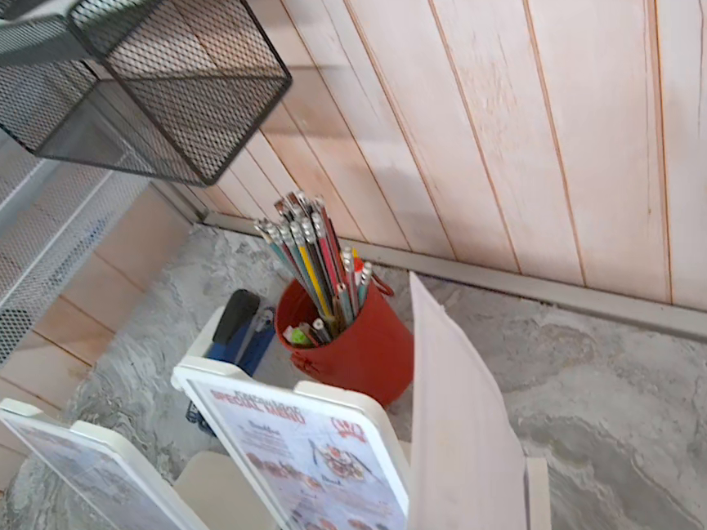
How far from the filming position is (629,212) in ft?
1.38

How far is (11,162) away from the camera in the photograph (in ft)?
2.26

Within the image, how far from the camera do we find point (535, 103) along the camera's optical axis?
1.283 ft

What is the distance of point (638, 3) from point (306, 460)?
326 millimetres

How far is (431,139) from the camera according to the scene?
1.602ft

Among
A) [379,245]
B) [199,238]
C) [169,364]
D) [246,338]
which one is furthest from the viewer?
[199,238]

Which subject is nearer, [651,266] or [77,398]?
[651,266]

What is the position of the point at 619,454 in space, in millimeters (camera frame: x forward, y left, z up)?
(405, -207, -137)

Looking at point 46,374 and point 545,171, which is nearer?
point 545,171

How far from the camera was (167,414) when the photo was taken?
690 millimetres

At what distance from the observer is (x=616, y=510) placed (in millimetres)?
385

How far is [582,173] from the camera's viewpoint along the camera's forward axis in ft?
1.37

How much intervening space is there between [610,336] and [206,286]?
55.0 cm

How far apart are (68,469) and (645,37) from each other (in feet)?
1.70

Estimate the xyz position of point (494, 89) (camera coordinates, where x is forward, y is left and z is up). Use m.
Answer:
(0.404, -0.106, 0.123)

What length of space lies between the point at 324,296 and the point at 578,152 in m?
0.24

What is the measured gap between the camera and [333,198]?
2.187 feet

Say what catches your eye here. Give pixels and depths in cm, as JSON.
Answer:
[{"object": "red pencil cup", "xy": [349, 343], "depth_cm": 45.9}]
